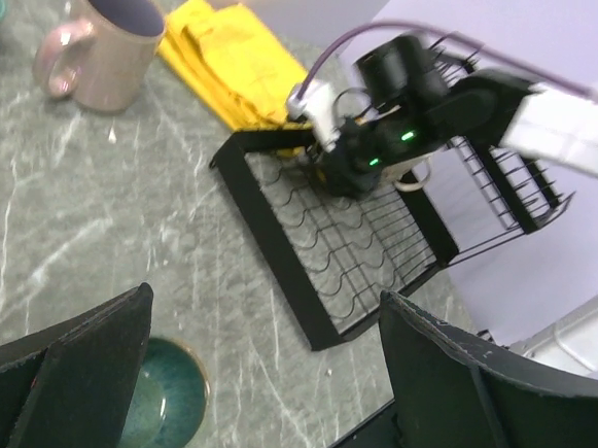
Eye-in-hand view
[request] If the frame stays fixed, which way must the picture move to put the mug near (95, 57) in the centre, right or left? Format: JSON
[reply] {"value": "right"}
[request] If the photo were rotated a quarter turn counterclockwise, would the handle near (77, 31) end up nearer the bottom or top? Format: JSON
[reply] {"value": "bottom"}
